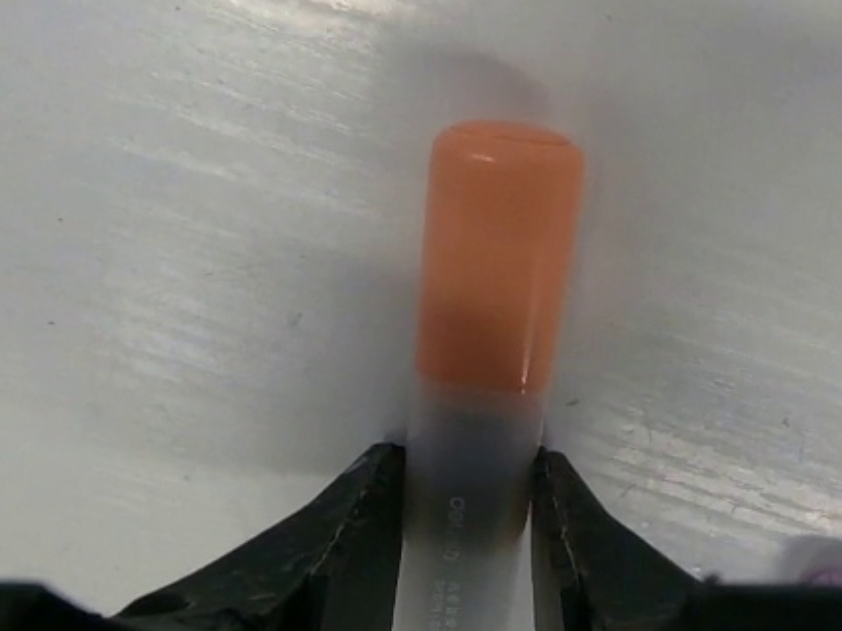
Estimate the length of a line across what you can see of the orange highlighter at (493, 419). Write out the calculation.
True size ≈ 2.3 cm
Edge pixels: (411, 411), (542, 424)
Size in pixels = √((542 - 411)² + (424 - 411)²) = 132 px
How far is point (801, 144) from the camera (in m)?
0.13
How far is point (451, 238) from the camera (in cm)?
12.1
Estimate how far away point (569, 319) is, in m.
0.14
